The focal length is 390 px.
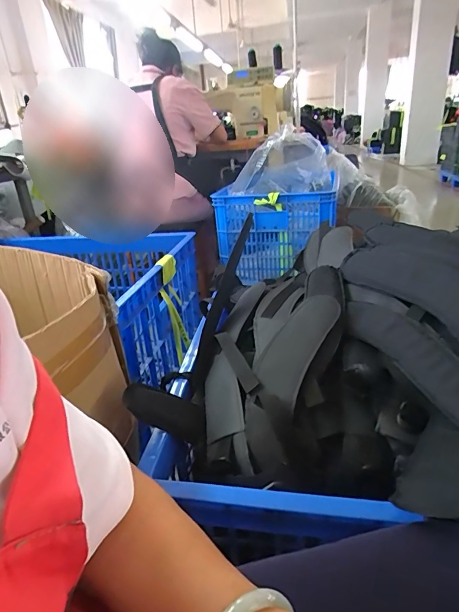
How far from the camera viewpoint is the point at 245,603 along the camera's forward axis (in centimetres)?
26.1

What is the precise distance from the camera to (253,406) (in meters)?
0.557

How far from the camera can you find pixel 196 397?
657 millimetres

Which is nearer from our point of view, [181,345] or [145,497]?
[145,497]

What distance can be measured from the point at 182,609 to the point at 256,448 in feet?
0.912

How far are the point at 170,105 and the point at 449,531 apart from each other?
151.6cm

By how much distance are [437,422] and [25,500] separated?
439mm

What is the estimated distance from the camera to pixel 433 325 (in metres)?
0.567

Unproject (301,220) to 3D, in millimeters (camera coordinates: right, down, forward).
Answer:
(229, -270, 1234)

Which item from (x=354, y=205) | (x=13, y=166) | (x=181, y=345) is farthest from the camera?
(x=354, y=205)

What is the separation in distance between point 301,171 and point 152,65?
73.0 cm

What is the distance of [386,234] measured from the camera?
721 mm

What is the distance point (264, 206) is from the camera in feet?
4.077

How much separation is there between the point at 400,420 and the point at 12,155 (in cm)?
161.3

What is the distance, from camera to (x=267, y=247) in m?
1.305

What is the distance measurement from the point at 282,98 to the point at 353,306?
141.3 centimetres

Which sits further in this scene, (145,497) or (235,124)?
(235,124)

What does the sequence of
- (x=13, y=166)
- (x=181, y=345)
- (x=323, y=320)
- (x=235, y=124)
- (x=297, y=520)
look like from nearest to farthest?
1. (x=297, y=520)
2. (x=323, y=320)
3. (x=181, y=345)
4. (x=13, y=166)
5. (x=235, y=124)

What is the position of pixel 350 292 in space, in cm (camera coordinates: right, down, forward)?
(21.0, -2.4, 67.7)

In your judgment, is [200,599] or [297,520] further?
[297,520]

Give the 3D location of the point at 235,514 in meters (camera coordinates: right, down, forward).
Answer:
(0.008, 0.251, 0.472)

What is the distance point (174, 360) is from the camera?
1103mm

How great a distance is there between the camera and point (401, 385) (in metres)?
0.533
